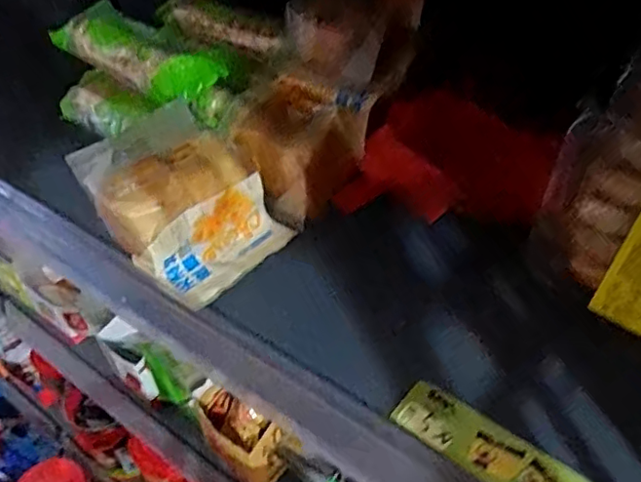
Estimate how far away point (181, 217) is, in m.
0.408
